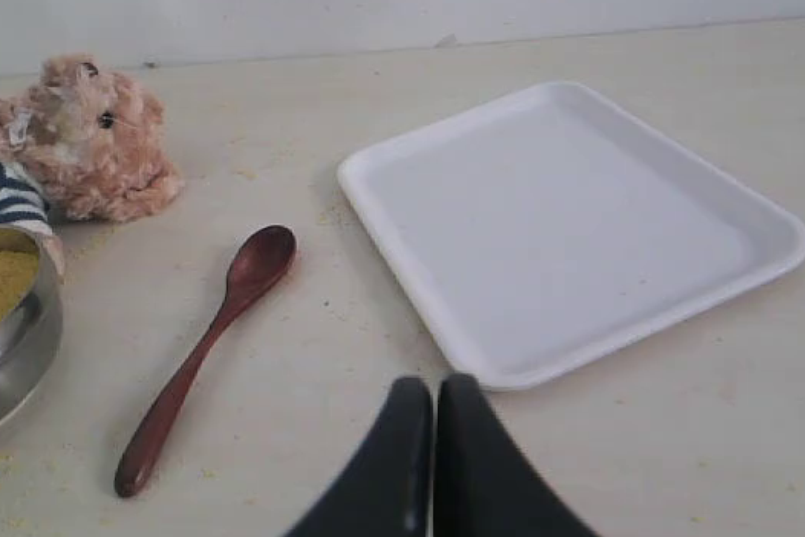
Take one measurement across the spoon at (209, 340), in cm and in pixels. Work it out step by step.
Physical size ≈ 17.5 cm
Endpoints: (115, 481), (284, 228)
Size in the image = √((284 − 115)² + (481 − 228)²) = 304 px
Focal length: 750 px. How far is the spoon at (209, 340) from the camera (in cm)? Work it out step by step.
Distance from the camera = focal length × physical size ÷ size in the image = 750 × 17.5 ÷ 304 = 43.2 cm
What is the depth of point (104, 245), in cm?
52.3
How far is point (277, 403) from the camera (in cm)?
37.4
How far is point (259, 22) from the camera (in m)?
0.726
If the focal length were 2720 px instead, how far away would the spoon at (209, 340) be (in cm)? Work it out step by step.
Distance from the camera = focal length × physical size ÷ size in the image = 2720 × 17.5 ÷ 304 = 156.6 cm
